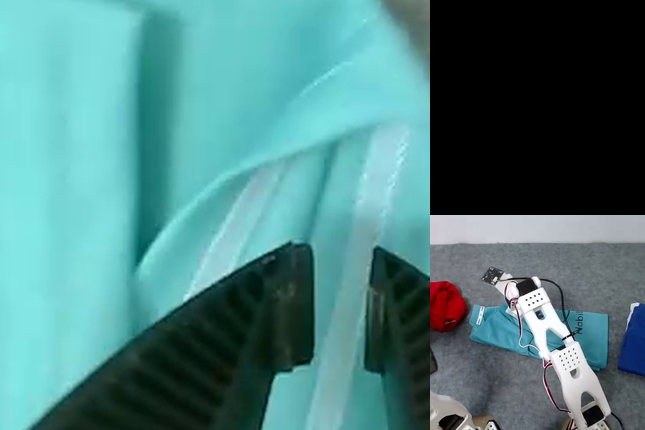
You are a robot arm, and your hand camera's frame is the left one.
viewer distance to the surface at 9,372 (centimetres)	14.9
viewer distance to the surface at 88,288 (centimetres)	14.2
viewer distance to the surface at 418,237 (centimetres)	13.6
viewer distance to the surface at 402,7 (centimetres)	13.7
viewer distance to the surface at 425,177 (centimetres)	13.3
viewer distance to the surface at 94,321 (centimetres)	14.3
